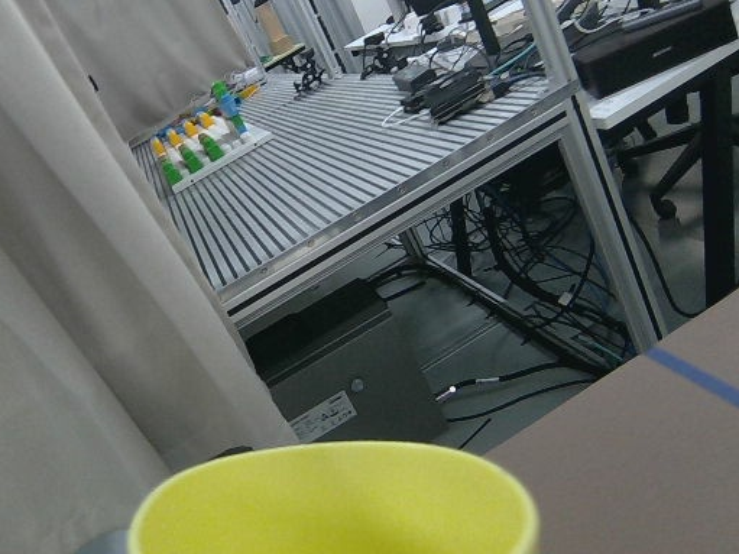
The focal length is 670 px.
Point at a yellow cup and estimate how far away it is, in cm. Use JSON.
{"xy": [356, 496], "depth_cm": 16.5}
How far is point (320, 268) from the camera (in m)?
1.005
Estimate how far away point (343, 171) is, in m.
1.261
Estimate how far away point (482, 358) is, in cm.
169.2
